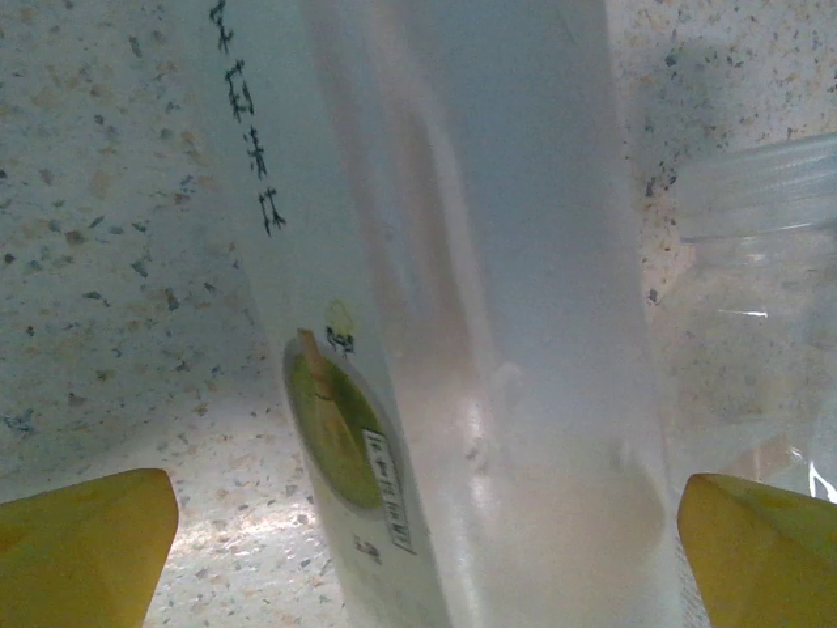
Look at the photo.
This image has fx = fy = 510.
the bottle located at (746, 326) horizontal side vs hand = Right
forward reach from fingertips to the bottle located at (746, 326) = 8.4 cm
